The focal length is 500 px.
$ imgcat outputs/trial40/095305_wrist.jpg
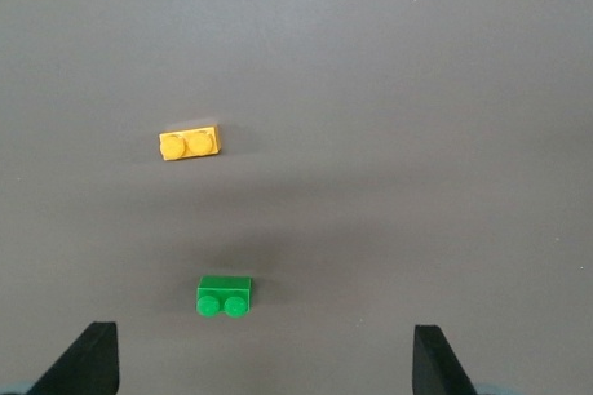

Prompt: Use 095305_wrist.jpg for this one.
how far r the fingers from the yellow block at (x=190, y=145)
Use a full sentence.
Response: The separation between the fingertips and the yellow block at (x=190, y=145) measures 417 millimetres.

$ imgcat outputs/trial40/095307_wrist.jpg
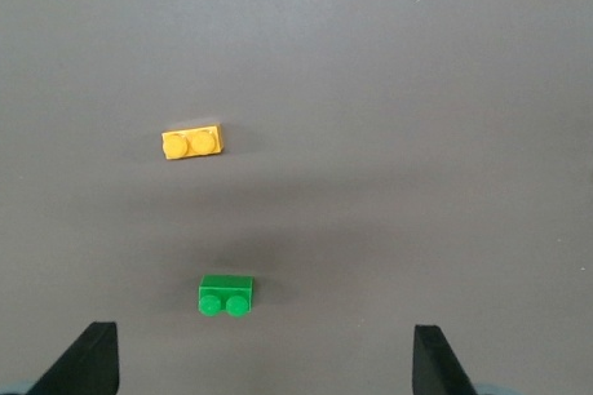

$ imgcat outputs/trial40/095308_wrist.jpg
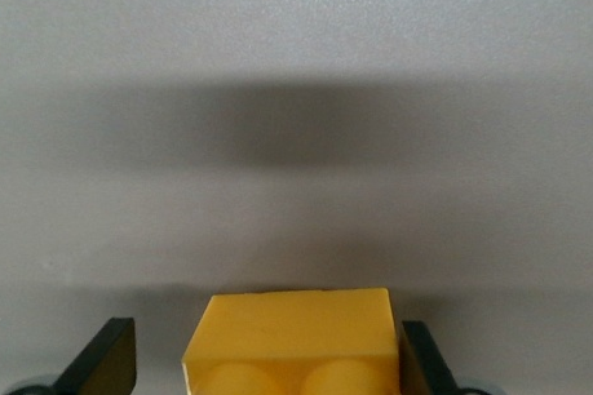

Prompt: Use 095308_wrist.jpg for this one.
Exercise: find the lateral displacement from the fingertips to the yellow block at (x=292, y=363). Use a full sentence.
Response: In the left-right direction, the yellow block at (x=292, y=363) is displaced from the claw by 8 millimetres to the right.

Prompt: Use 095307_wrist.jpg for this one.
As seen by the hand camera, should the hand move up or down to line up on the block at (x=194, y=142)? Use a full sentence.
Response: To line up on the block at (x=194, y=142), the camera view shows the gripper should go up.

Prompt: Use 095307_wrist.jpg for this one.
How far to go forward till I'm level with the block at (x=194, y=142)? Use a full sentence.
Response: Only counting the approach direction, the block at (x=194, y=142) is forward of the fingertip plane by 400 millimetres.

